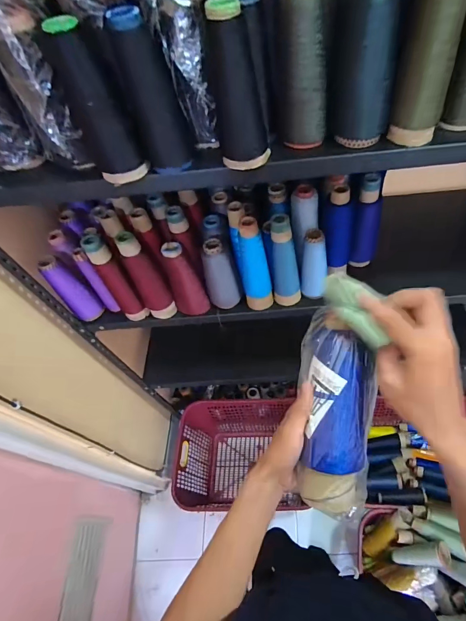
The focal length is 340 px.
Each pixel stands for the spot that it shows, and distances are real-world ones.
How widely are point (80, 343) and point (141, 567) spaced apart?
96.4 centimetres

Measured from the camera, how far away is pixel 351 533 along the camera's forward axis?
3.745ft

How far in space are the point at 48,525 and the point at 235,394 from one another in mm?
769

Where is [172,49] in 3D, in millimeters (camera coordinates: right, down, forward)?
(-68, -325, 513)

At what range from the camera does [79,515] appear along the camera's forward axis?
105.8cm

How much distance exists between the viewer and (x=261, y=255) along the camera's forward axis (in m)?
0.745

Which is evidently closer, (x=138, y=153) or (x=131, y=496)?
(x=138, y=153)

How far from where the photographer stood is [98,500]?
3.706ft

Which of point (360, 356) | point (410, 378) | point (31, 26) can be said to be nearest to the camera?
point (410, 378)

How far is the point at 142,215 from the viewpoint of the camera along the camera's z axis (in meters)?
0.762

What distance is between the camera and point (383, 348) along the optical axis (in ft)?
1.052

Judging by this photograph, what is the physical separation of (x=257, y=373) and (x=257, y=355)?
79 millimetres

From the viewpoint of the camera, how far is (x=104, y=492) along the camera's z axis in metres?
1.153

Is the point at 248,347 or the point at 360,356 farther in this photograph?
the point at 248,347

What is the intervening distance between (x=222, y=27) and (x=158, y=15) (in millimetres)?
87

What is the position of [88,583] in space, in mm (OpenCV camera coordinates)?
(-440, 857, 1004)

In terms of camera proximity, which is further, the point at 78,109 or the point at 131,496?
the point at 131,496

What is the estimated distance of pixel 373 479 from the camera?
116.6cm

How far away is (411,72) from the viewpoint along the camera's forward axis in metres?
0.477

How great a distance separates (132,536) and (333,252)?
1.311m

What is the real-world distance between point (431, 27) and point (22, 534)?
4.324ft

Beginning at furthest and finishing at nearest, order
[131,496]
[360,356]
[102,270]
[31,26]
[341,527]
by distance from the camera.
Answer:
[131,496]
[341,527]
[102,270]
[31,26]
[360,356]

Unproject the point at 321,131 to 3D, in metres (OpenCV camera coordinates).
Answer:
(0.142, -0.262, 0.546)
